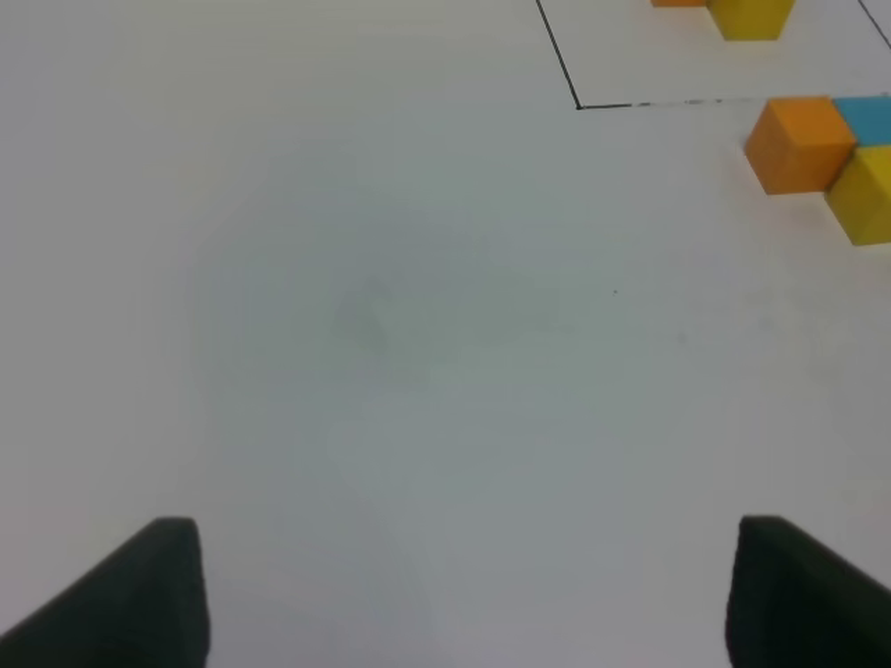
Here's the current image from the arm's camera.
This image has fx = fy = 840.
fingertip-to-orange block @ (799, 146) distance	412 millimeters
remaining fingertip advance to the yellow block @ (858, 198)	359 millimeters
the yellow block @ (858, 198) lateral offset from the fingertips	222 millimeters to the right
